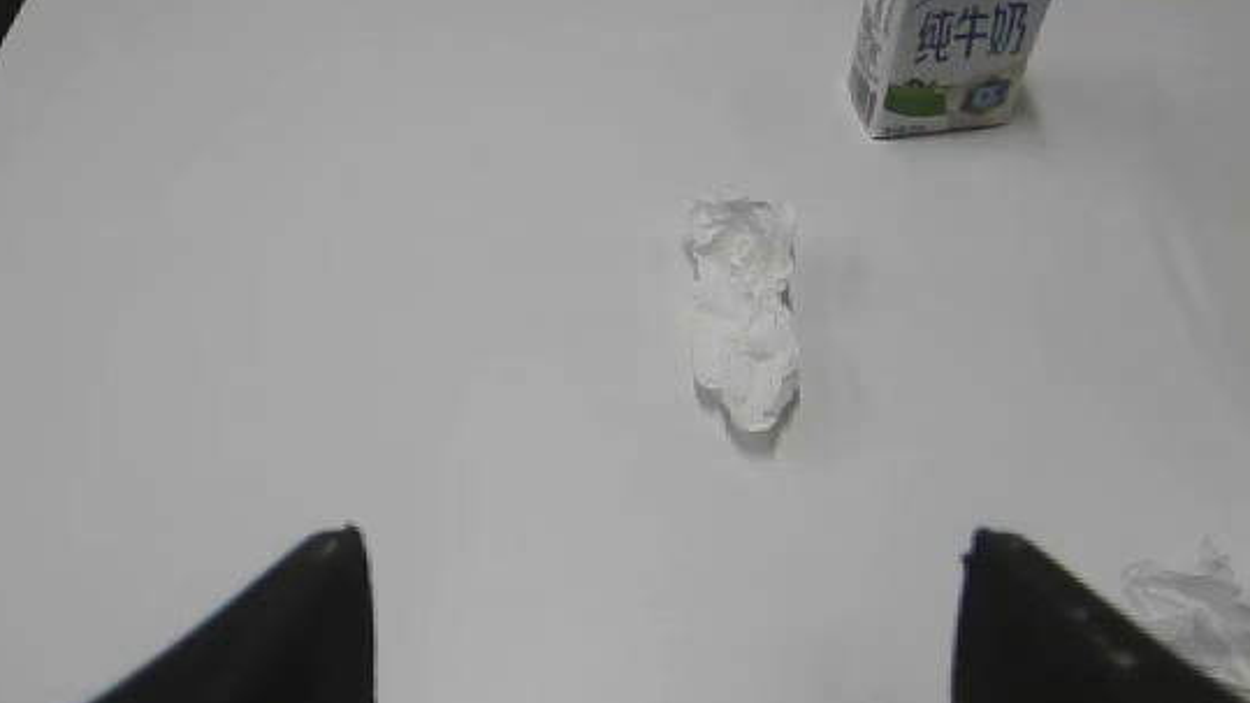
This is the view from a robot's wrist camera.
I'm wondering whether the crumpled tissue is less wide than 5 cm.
yes
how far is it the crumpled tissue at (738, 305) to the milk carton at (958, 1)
15.2 cm
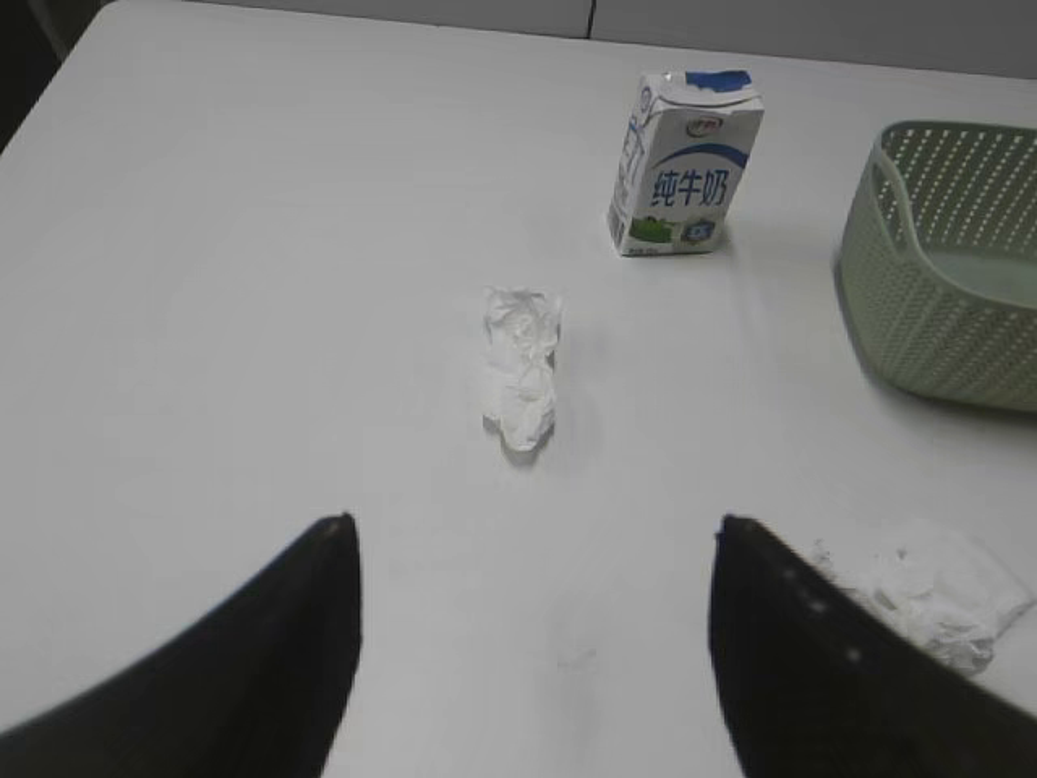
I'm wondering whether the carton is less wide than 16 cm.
yes
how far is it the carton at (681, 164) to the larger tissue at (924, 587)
25.0 cm
